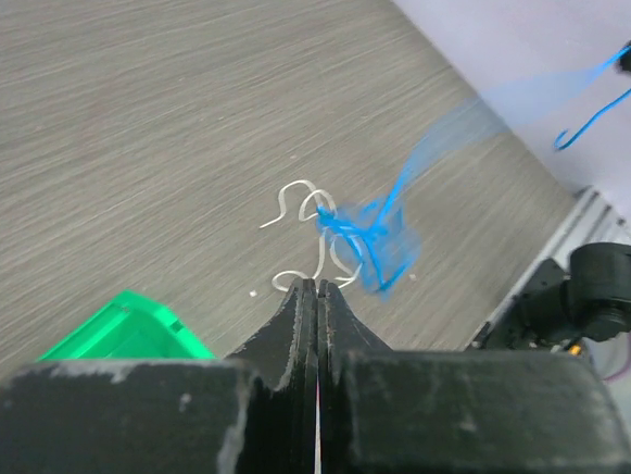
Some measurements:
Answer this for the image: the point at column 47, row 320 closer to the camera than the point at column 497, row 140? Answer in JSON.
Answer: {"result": true}
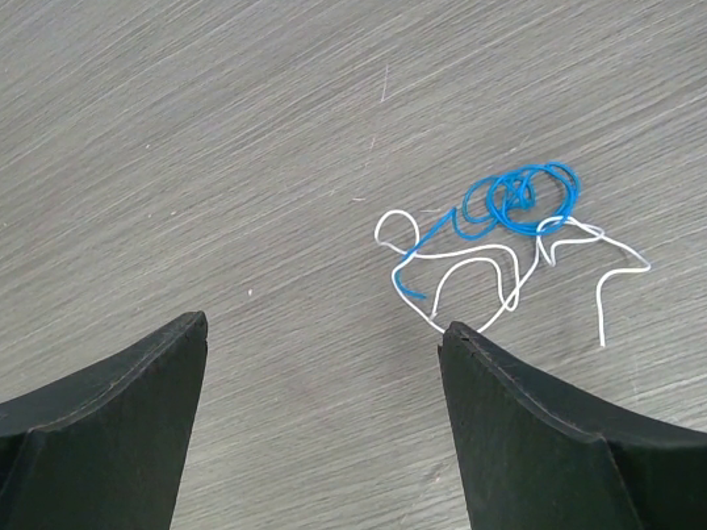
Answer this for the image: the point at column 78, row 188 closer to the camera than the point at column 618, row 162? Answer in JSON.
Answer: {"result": false}
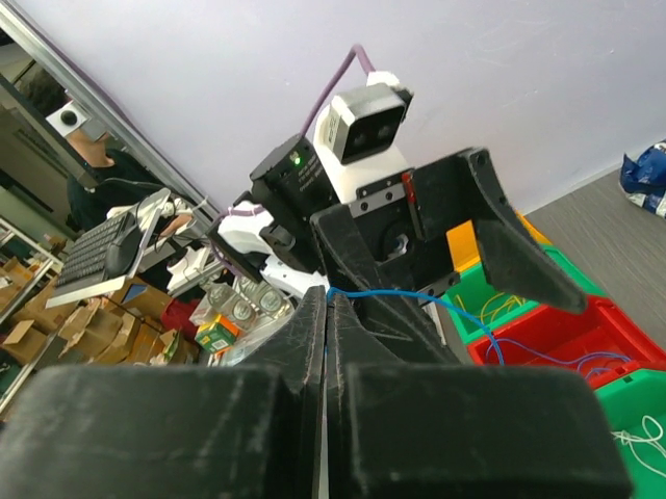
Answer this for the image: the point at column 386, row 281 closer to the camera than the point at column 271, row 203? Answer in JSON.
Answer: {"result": true}
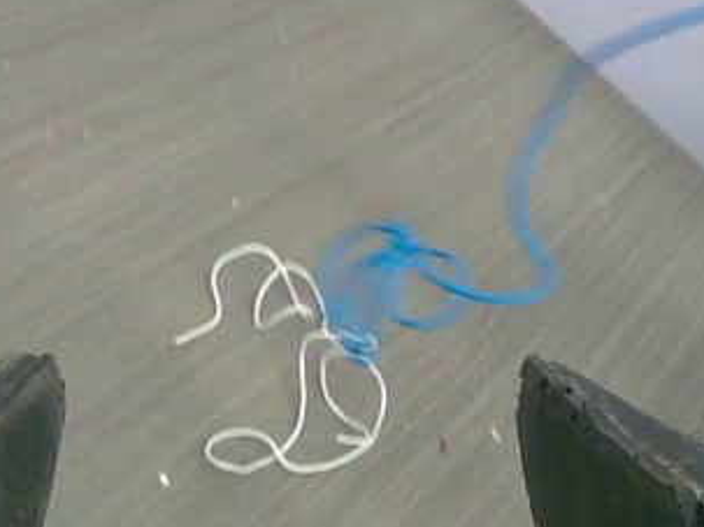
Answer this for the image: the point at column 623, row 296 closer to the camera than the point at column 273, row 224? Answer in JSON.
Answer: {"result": false}
